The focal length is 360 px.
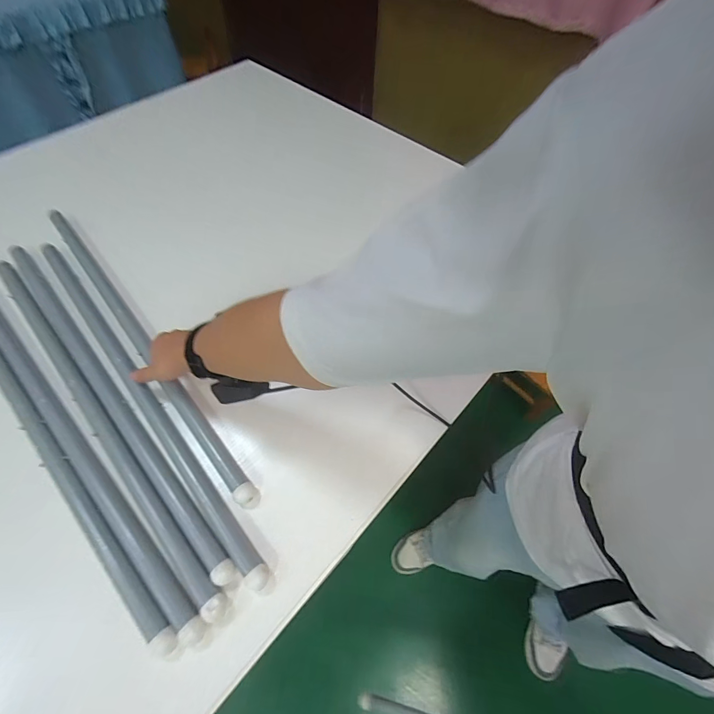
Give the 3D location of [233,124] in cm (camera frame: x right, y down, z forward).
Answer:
(-41.1, -77.0, 119.3)

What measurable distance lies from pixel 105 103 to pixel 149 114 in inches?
47.71

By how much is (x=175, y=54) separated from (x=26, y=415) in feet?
7.714

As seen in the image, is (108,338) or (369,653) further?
(369,653)

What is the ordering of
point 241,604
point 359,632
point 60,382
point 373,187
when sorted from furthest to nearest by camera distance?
point 373,187
point 359,632
point 60,382
point 241,604

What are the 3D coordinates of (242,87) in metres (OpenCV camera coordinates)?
(-0.369, -0.867, 1.157)

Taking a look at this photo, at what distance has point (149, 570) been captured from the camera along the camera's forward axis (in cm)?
42.9

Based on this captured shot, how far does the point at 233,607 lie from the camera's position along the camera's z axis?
0.427 m

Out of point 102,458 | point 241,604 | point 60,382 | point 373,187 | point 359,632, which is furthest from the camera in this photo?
point 373,187

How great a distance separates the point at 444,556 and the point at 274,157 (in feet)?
4.565

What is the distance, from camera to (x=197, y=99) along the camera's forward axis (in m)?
1.137

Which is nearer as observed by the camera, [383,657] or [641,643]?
[641,643]

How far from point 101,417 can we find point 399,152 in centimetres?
113.6

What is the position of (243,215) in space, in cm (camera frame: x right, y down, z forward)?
(-44.0, -55.3, 139.9)

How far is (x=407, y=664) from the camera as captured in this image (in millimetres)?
1101

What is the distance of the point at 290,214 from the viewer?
4.682 ft

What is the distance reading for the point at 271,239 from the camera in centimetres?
148.9

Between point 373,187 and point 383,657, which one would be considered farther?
point 373,187

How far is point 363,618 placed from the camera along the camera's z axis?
113.7 cm

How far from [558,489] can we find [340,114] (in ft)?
3.707

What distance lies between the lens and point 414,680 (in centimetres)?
106.1

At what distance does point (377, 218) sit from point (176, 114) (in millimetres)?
765

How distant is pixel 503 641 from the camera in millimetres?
1107
